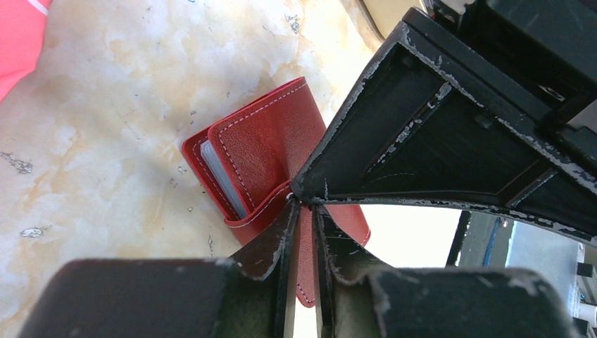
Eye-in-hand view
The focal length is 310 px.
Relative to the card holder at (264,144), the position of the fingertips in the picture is lower.
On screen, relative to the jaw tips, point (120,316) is lower.
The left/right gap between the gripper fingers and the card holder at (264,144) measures 2 cm left.
